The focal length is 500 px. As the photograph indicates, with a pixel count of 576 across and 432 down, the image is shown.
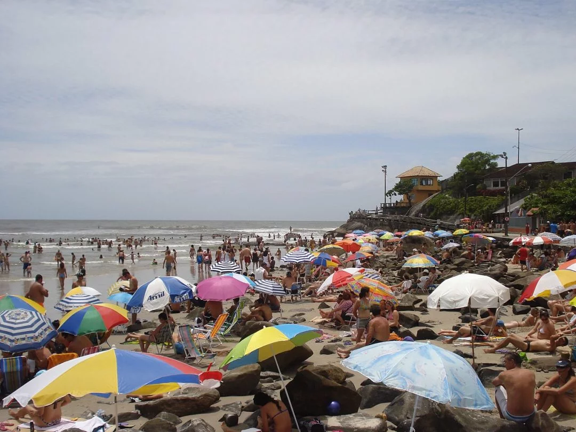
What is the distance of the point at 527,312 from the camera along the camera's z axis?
12.1 metres

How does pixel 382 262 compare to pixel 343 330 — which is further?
pixel 382 262

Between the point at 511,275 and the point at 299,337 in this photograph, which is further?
the point at 511,275

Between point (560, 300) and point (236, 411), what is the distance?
8.51 metres

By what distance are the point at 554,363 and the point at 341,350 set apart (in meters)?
3.54

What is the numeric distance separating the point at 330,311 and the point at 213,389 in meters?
6.35

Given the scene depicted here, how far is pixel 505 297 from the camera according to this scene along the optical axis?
7488mm

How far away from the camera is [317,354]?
9.48 m

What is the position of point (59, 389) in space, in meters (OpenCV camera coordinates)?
(-1.82, 1.38, 3.96)

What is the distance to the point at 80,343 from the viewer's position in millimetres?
8742

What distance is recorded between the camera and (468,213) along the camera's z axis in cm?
4853

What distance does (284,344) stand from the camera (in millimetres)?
6152

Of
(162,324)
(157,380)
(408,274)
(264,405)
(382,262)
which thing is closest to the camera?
(157,380)

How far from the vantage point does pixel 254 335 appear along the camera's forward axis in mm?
5699

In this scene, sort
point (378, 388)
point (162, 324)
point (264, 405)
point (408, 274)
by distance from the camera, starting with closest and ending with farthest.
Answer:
point (264, 405) < point (378, 388) < point (162, 324) < point (408, 274)

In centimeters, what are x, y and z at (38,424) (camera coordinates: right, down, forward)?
(-290, 242, 577)

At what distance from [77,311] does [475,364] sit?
6513mm

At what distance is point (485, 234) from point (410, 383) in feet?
102

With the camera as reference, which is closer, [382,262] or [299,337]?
[299,337]

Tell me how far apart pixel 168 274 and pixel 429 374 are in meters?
21.6

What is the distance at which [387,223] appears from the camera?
5003cm

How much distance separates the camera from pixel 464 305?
7.23 meters

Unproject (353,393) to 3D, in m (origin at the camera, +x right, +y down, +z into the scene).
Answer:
(0.83, 2.24, 6.28)
